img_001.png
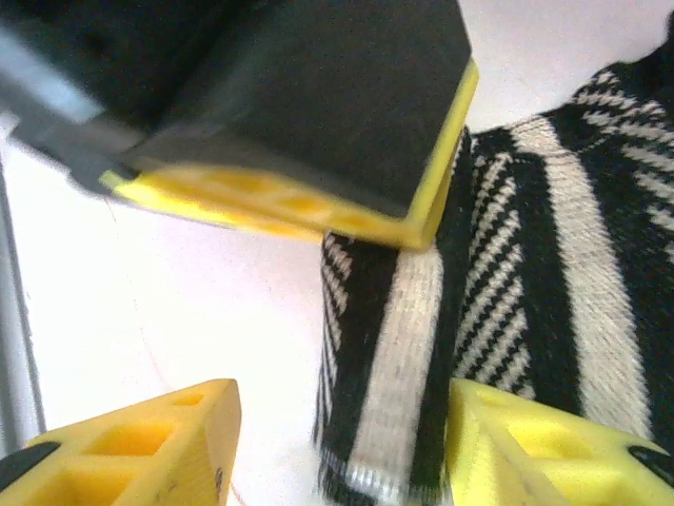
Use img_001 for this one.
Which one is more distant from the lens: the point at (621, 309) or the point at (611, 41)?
The point at (611, 41)
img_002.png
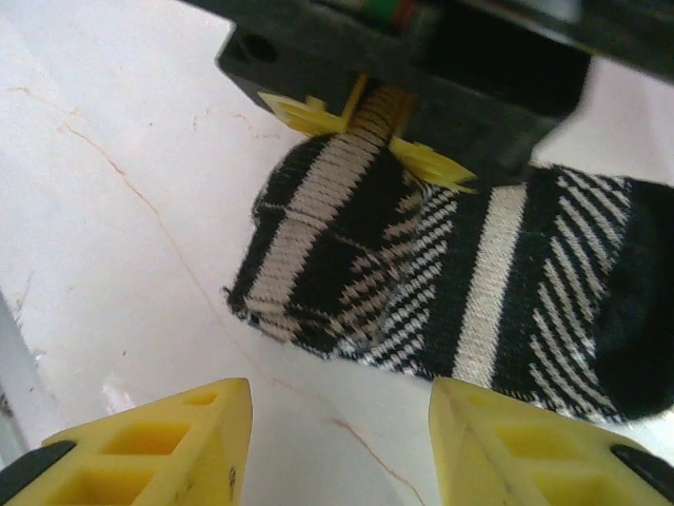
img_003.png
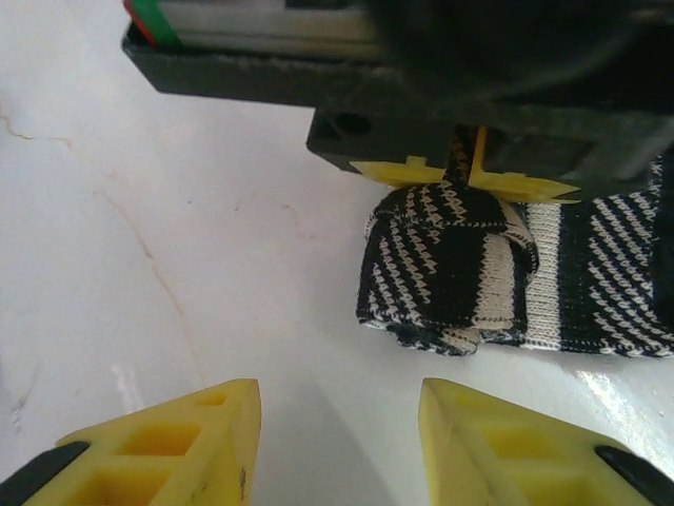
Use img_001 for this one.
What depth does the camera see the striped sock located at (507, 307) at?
10.0 cm
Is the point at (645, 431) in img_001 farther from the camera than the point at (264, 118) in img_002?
No
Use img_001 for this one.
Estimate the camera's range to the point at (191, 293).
14.7 cm
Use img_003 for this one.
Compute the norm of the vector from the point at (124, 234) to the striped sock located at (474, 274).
11.9 cm
